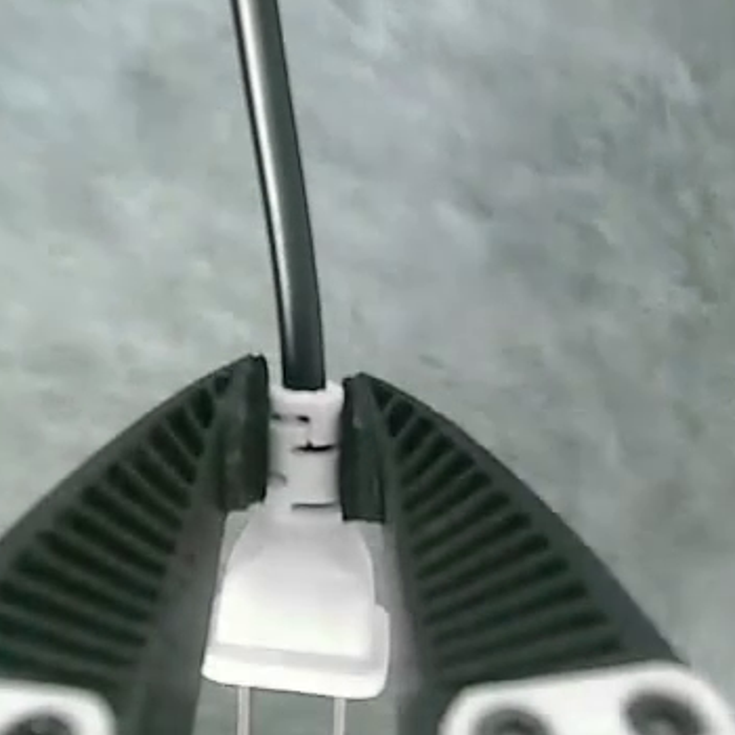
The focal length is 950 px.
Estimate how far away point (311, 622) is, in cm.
12.7
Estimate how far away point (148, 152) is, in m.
0.210
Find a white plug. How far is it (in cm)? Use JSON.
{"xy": [299, 591], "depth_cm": 12.8}
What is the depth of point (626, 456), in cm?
23.1
